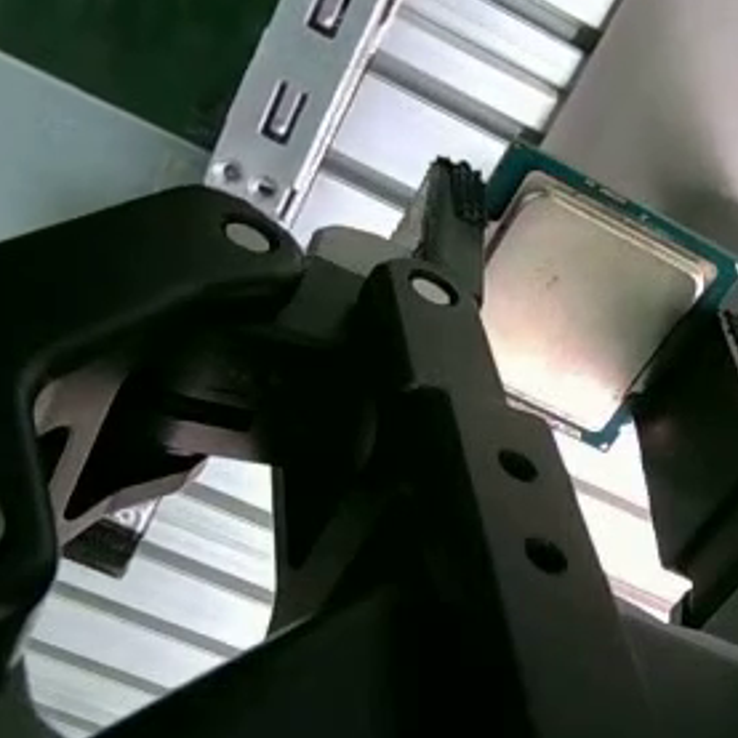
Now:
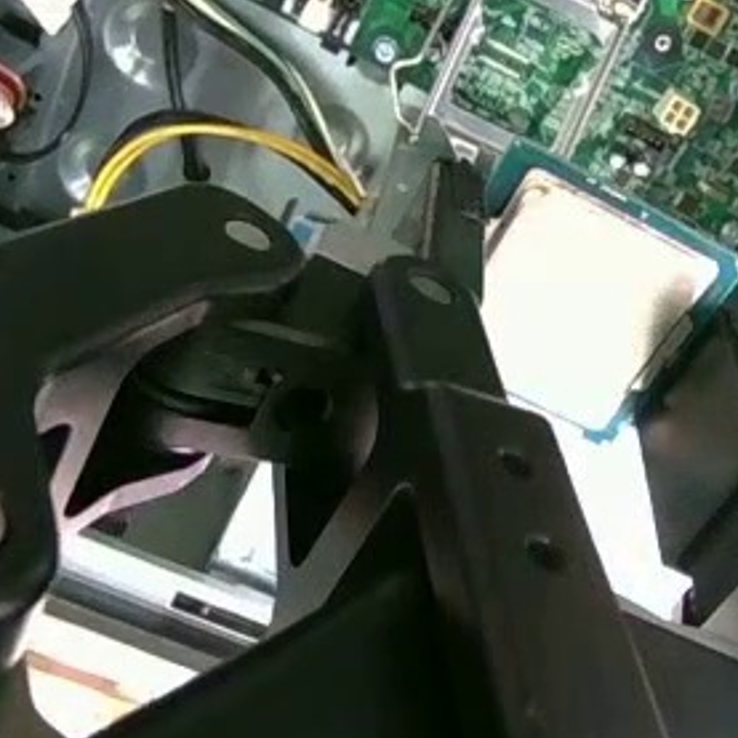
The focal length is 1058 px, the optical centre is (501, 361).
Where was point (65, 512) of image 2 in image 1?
on the gripper
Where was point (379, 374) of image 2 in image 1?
on the gripper
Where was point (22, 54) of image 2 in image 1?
out of view
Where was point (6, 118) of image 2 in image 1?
out of view
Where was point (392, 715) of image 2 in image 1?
on the gripper
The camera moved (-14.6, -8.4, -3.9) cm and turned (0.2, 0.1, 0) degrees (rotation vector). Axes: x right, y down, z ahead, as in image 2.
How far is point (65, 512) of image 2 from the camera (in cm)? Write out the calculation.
Same point in image 1: it moves with the camera, so can't triangulate
Depth by eye ≈ 9.5 cm
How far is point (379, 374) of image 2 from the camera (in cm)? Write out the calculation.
Same point in image 1: it moves with the camera, so can't triangulate
Depth by eye ≈ 10.1 cm
